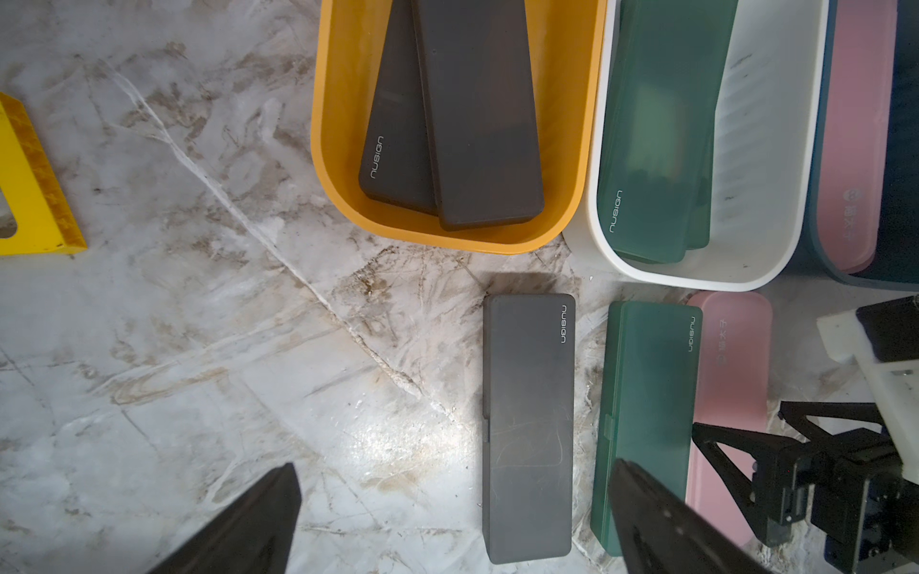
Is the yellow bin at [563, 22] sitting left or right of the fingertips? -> Aligning the TCP with the yellow bin at [563, 22] requires a shift to the right.
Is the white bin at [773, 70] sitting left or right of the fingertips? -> Aligning the TCP with the white bin at [773, 70] requires a shift to the right.
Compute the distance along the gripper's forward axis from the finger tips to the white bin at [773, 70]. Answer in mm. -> To be level with the white bin at [773, 70], the gripper must still advance 225 mm.
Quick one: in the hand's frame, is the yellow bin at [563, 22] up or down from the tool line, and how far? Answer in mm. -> In the gripper's frame, the vertical correction needed to align with the yellow bin at [563, 22] is 150 mm up.
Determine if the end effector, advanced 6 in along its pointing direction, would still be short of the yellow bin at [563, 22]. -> Yes.
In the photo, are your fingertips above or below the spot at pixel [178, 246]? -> In the photo, the fingertips are below the spot at pixel [178, 246].
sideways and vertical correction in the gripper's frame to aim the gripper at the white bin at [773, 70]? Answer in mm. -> The alignment correction needed for the white bin at [773, 70] in the end effector's frame is 239 mm right and 122 mm up.
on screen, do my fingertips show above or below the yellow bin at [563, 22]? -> The fingertips appear below the yellow bin at [563, 22] in the image.
